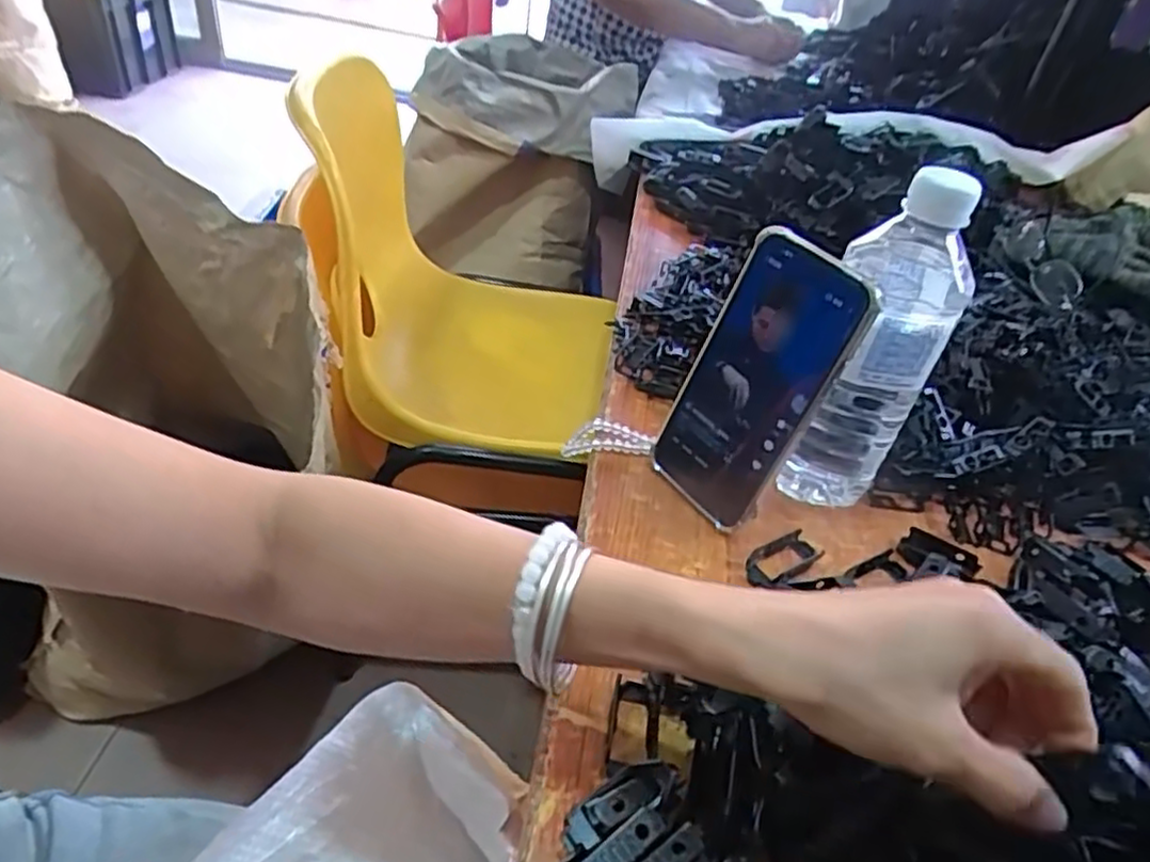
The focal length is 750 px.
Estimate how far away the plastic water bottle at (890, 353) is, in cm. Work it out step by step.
Edge pixels: (939, 167), (839, 507)
True span across the line of sight: about 20.8 cm
Span in pixels = sqrt((939 - 839)^2 + (507 - 167)^2) = 354 px
Distance = focal length * true span / span in pixels = 750 * 20.8 / 354 = 44.1 cm
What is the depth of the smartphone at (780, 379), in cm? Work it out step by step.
Edge pixels: (830, 255), (679, 493)
True span across the line of sight: about 16.5 cm
Span in pixels = sqrt((830 - 679)^2 + (493 - 255)^2) = 282 px
Distance = focal length * true span / span in pixels = 750 * 16.5 / 282 = 43.9 cm
